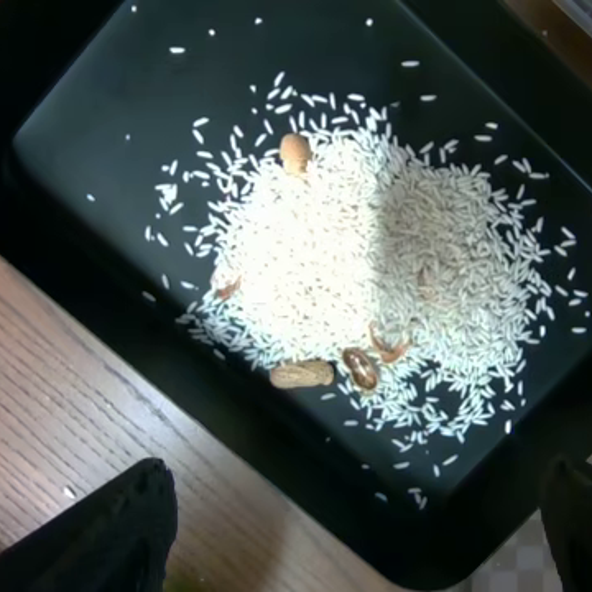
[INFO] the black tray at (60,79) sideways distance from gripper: 0.12 m to the left
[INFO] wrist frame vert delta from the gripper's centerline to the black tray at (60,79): 0.06 m up
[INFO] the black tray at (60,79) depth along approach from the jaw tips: 0.17 m
